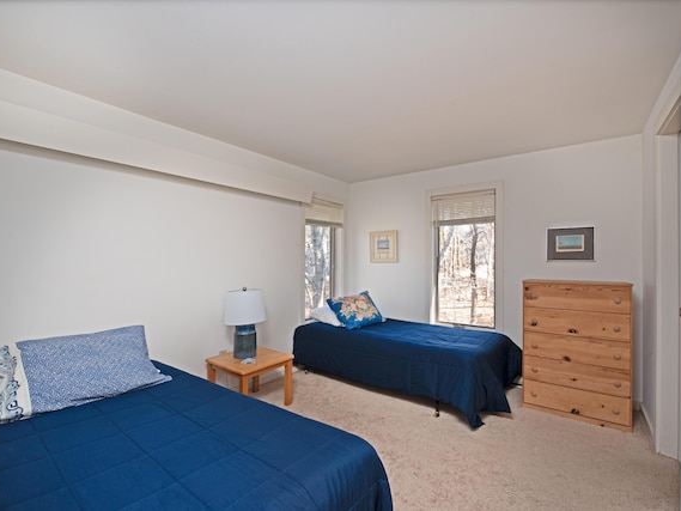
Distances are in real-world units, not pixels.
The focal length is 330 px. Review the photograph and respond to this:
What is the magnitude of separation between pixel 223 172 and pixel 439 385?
2.70m

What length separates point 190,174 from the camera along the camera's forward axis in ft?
9.48

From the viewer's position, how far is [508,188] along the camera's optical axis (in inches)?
139

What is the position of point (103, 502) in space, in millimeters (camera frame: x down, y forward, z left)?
(803, 1116, 769)

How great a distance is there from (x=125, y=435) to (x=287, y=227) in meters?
2.65

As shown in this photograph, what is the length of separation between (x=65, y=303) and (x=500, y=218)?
3884 mm

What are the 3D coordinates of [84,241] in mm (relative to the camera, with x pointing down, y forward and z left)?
(-99, 2371, 1763)

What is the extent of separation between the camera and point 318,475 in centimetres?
121

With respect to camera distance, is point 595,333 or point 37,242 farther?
point 595,333

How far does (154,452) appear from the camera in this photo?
4.55 ft

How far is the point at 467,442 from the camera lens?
2385mm

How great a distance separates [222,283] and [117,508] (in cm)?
227

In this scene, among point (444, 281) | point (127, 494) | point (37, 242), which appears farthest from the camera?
point (444, 281)

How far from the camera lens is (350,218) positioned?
485 cm

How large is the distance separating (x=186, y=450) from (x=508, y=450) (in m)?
2.07

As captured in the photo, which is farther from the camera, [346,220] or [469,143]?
[346,220]

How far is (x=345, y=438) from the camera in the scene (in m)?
1.46

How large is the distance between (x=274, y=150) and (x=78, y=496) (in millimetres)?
2962

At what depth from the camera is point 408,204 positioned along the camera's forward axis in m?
4.32

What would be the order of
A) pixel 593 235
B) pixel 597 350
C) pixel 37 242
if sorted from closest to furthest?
1. pixel 37 242
2. pixel 597 350
3. pixel 593 235

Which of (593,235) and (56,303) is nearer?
(56,303)

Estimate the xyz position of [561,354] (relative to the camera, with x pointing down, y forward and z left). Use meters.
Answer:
(0.84, 2.74, -1.88)

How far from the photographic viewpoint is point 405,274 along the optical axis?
14.2 ft
